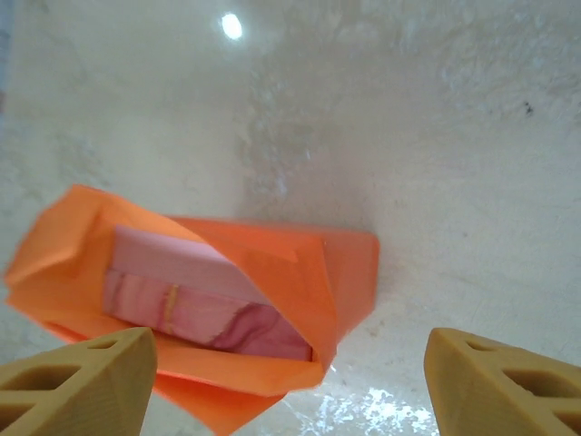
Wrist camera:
Need depth of the open paper sleeve at <313, 268> from the camera.
A: 61.3 cm
B: 16.7 cm
C: 25.7 cm
D: 39.7 cm
Answer: B: 16.7 cm
What's the camera depth reading for the box at <195, 295>?
A: 31.7 cm
B: 20.9 cm
C: 9.0 cm
D: 13.7 cm
Answer: B: 20.9 cm
What's the camera depth reading for the surface at <484, 226>?
A: 27.9 cm
B: 18.4 cm
C: 42.5 cm
Answer: A: 27.9 cm
What's the z-distance of the surface at <236, 396> from the camera?
A: 15.0 cm
B: 71.1 cm
C: 32.7 cm
Answer: A: 15.0 cm
The surface at <202, 311> or the surface at <228, 151>, farther from camera?
A: the surface at <202, 311>
B: the surface at <228, 151>
Answer: B: the surface at <228, 151>
Out of the surface at <324, 337> and the surface at <267, 153>, which one is the farther away?
A: the surface at <324, 337>
B: the surface at <267, 153>
Answer: B: the surface at <267, 153>
